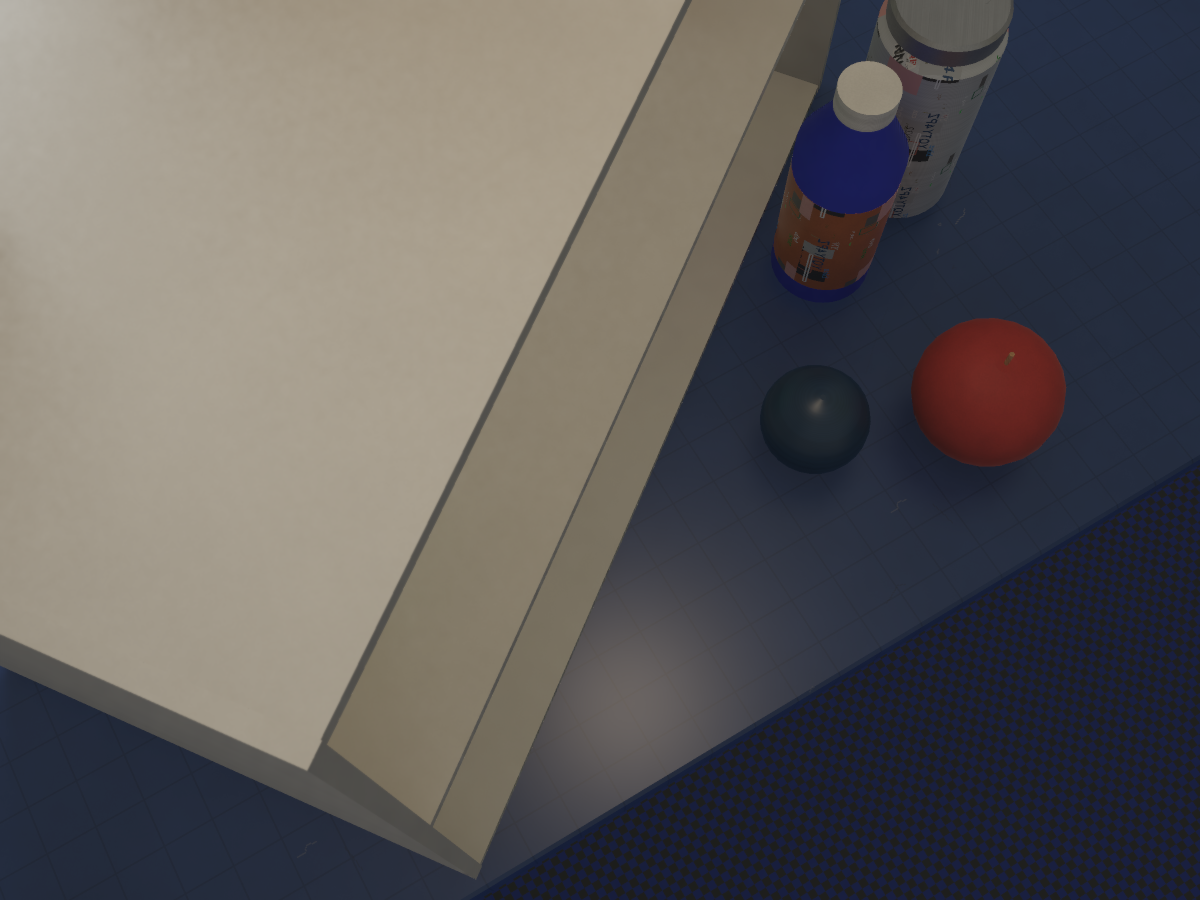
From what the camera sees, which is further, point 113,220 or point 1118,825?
point 1118,825

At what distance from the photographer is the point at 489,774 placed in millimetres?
639

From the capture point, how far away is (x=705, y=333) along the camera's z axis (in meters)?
0.72

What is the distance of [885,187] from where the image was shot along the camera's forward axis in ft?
2.09

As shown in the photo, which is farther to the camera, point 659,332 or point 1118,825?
point 1118,825

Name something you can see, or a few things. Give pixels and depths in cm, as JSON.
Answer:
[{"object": "ball", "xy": [815, 419], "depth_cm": 65.5}]

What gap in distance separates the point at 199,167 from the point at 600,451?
21.2 centimetres

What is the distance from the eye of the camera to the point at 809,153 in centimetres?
63.8

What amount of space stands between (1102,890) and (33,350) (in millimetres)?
1421

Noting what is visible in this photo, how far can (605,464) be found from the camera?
27.46 inches

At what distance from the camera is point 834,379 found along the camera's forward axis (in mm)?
663

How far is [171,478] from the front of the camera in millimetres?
306

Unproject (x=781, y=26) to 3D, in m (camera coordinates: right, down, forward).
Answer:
(0.080, -0.186, 0.576)

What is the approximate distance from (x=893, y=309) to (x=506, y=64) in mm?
434

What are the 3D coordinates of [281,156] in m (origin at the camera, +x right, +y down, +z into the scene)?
(-0.082, -0.076, 0.338)

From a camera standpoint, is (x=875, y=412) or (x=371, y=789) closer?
(x=371, y=789)

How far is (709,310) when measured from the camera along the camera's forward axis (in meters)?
0.73

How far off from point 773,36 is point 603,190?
108 mm
